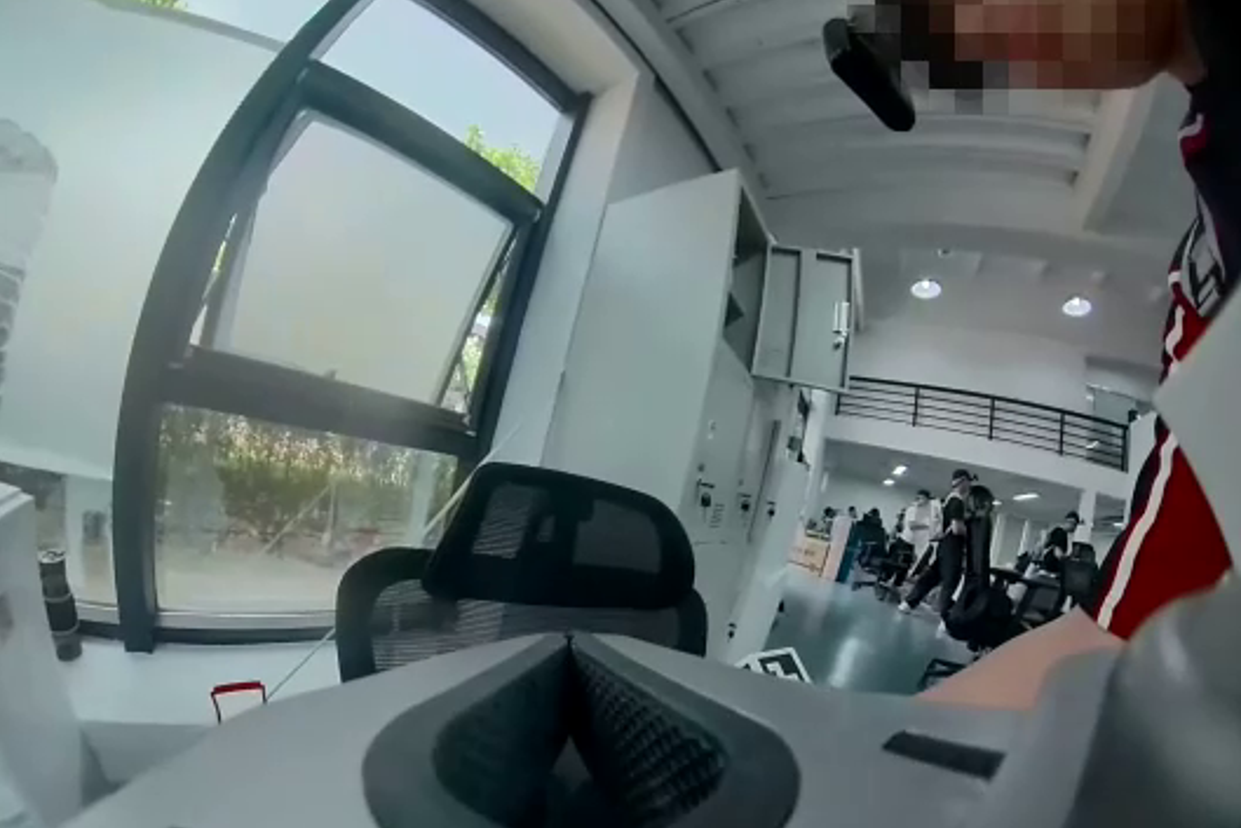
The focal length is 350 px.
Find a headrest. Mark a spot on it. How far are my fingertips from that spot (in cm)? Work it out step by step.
Where the fingertips would meet: at (594, 622), depth ≈ 11.0 cm
Headrest: at (533, 535), depth ≈ 44.1 cm
Ahead = object depth − fingertip depth = 44.1 − 11.0 = 33.1 cm
Right of the fingertips ≈ -5.4 cm
Down from the fingertips ≈ 4.4 cm
Total distance = √(ahead² + right² + down²) = √(33.1² + (-5.4)² + 4.4²) = 33.8 cm
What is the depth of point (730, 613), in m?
1.197
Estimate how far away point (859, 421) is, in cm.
569.2
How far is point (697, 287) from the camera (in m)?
0.744
